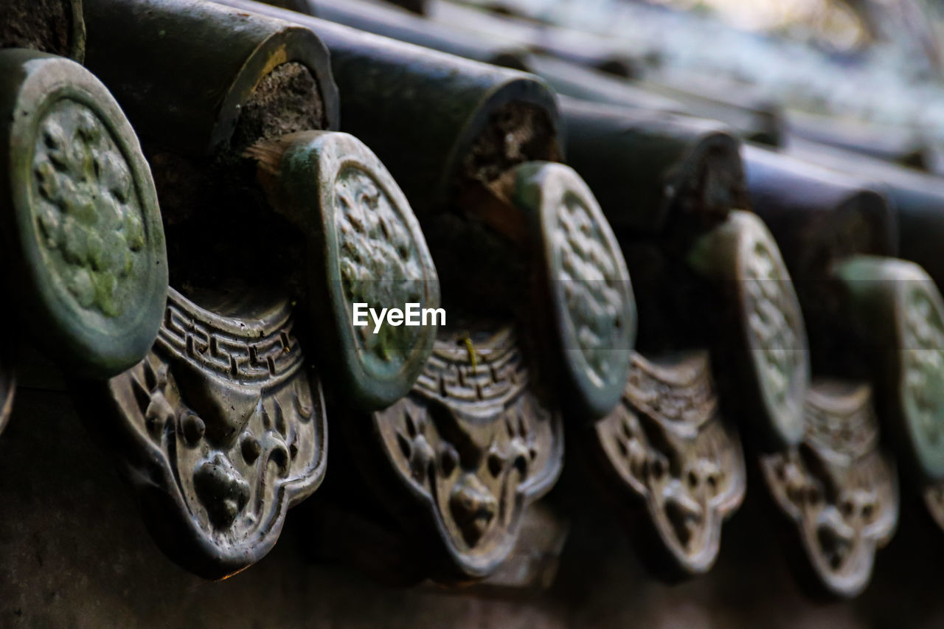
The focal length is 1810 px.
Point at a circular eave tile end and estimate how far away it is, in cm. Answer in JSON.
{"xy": [363, 263], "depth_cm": 86.2}
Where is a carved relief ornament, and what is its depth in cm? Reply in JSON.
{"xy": [220, 431], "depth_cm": 77.8}
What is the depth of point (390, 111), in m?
1.010
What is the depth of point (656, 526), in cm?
109.1
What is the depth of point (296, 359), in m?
0.839
